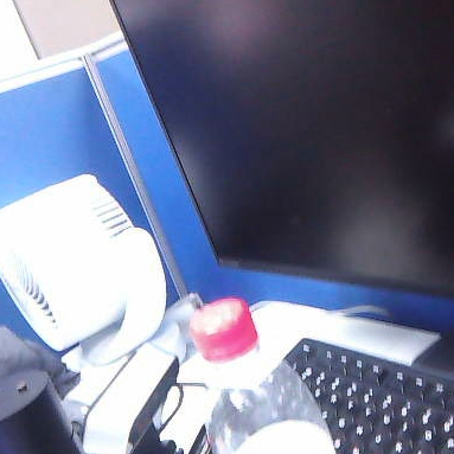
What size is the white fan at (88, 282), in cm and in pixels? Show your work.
Real size ≈ 24.4 cm
Opposite edges: (42, 190), (124, 353)
Apparent size = sqrt((124 - 42)^2 + (353 - 190)^2) = 182 px
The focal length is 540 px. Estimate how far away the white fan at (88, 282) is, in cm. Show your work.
Distance = focal length * real size / apparent size = 540 * 24.4 / 182 = 72.4 cm
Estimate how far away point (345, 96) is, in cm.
36.1
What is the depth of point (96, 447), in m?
0.282
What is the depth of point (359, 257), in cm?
43.5
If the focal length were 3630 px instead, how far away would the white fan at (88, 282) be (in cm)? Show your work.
Distance = focal length * real size / apparent size = 3630 * 24.4 / 182 = 486.7 cm
